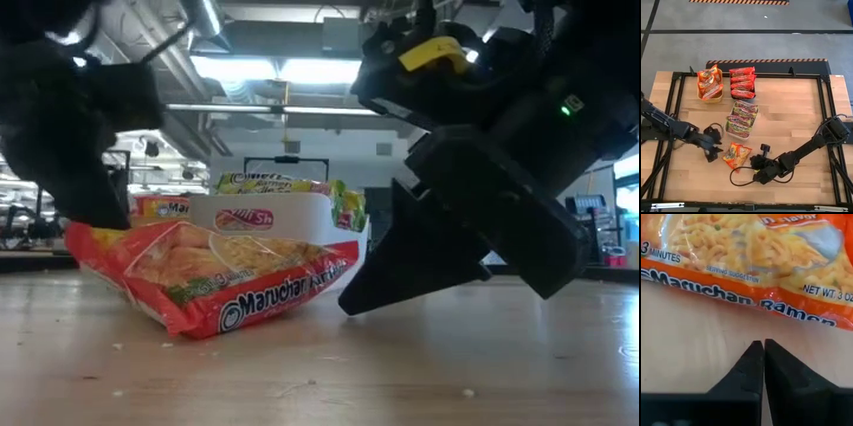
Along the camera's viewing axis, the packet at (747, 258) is 10 centimetres out.
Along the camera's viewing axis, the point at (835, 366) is 12 centimetres out.
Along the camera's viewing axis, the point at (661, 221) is 10 centimetres out.
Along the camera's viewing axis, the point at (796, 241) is 10 centimetres out.
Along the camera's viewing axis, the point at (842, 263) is 10 centimetres out.
